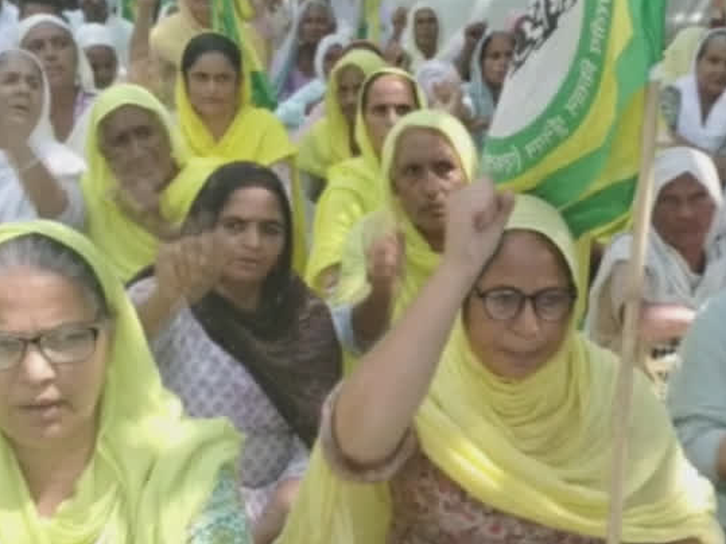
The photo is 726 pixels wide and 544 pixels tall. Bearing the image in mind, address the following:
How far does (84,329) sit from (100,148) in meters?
2.62

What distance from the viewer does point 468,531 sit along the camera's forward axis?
2676 mm

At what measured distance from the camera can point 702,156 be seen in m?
4.43

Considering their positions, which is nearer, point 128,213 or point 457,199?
point 457,199

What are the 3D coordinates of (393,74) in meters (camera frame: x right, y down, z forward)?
(0.10, -0.64, 5.11)

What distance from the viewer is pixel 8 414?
6.94 ft

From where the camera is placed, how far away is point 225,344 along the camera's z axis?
137 inches

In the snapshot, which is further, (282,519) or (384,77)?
(384,77)

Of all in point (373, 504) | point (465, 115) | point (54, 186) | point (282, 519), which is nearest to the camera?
point (373, 504)

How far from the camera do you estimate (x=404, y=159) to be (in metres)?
4.03

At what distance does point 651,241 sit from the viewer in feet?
14.5

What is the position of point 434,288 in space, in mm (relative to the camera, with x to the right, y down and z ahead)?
(101, 24, 2229)

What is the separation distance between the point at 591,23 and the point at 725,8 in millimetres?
7049

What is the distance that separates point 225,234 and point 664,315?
4.45 ft

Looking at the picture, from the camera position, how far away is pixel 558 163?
2.57 meters

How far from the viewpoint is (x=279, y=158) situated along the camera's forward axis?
5.40m

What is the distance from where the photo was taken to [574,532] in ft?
8.75

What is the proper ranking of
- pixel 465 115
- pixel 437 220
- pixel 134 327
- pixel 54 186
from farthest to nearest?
pixel 465 115, pixel 54 186, pixel 437 220, pixel 134 327

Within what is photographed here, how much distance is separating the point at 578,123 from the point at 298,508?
2.66ft

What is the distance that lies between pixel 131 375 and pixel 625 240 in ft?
7.41

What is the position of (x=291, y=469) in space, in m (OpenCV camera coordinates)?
(-0.16, 0.44, 3.54)

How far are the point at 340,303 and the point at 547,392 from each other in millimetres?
1376
